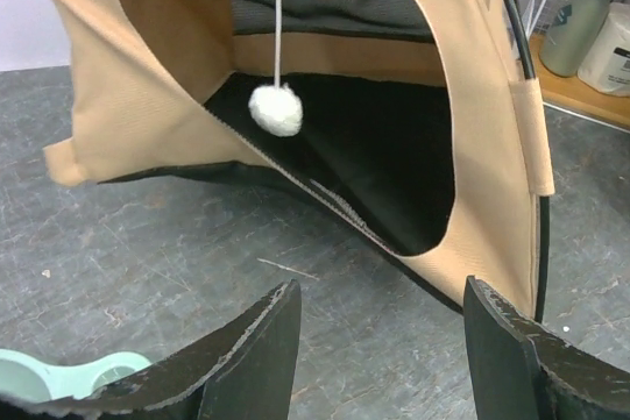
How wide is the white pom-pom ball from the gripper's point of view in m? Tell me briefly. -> About 0.040 m.
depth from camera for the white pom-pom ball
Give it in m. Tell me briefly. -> It's 0.381 m away.
